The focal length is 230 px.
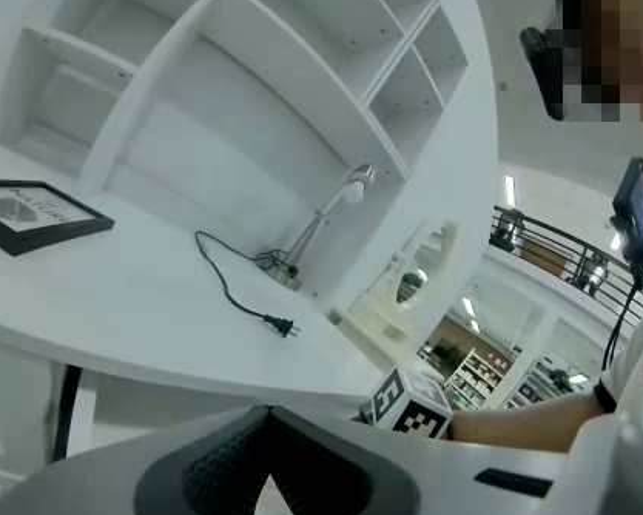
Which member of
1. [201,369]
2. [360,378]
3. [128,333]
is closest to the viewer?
[128,333]

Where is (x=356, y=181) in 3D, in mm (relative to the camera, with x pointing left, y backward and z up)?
(-92, -599, 193)

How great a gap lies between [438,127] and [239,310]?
34.21 inches

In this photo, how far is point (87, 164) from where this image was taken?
272mm

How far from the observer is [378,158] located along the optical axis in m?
0.725

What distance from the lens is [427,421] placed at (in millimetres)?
207

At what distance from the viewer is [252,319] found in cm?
32.2

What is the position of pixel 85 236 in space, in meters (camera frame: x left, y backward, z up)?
(0.286, -0.199, 0.037)

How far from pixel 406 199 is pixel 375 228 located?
0.538 meters

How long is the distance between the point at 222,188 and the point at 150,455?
2.348 feet

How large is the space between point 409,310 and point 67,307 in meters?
1.698

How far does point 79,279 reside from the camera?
0.136 m

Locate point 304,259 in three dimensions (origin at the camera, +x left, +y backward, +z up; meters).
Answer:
(0.064, -0.893, -0.008)

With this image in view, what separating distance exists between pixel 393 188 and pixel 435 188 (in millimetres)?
688

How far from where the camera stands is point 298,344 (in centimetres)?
35.3

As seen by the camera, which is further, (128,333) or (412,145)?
(412,145)

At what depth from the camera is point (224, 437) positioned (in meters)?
0.062

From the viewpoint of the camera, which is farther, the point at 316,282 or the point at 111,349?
the point at 316,282

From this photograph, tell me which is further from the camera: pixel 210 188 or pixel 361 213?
pixel 361 213

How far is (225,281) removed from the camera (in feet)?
1.272

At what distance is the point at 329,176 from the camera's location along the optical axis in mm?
868

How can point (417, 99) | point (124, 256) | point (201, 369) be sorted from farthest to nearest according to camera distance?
point (417, 99) → point (124, 256) → point (201, 369)

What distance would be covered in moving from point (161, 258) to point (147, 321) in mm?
180
